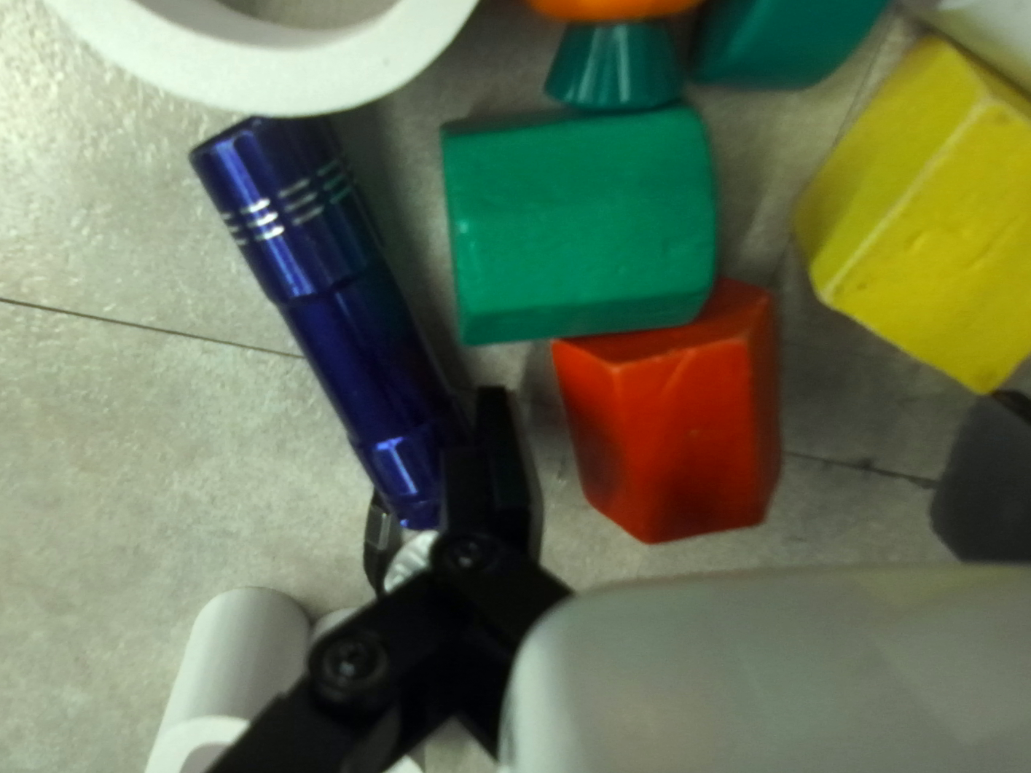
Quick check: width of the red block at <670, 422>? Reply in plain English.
3.8 centimeters wide.
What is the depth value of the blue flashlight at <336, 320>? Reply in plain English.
Around 14.2 centimeters.
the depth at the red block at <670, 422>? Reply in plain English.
Maybe 13.7 centimeters.
